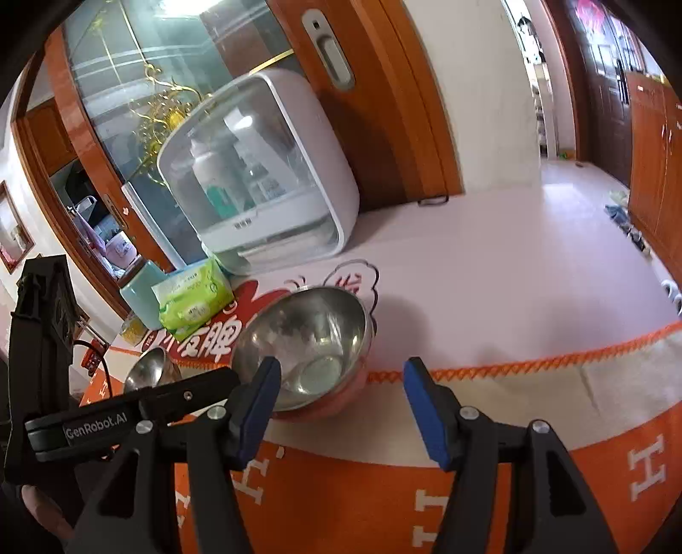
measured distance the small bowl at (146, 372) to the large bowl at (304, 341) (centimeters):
26.2
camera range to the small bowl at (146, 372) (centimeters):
28.5
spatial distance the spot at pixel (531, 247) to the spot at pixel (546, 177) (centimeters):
26.7
